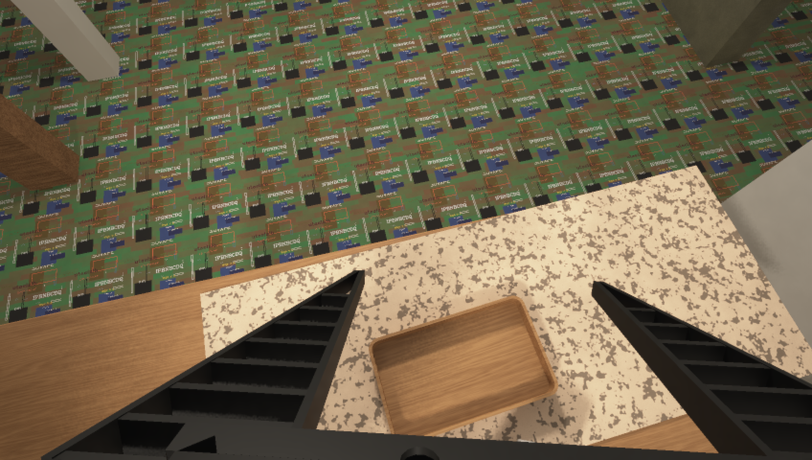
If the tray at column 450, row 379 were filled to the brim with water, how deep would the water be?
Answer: 2 centimeters
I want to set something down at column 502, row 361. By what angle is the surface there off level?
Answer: 0 degrees
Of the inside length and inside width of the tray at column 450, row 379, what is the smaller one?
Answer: 10 centimeters
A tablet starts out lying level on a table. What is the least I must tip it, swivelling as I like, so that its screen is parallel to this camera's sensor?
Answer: 23 degrees
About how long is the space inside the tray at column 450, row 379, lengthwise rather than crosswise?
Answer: 16 centimeters
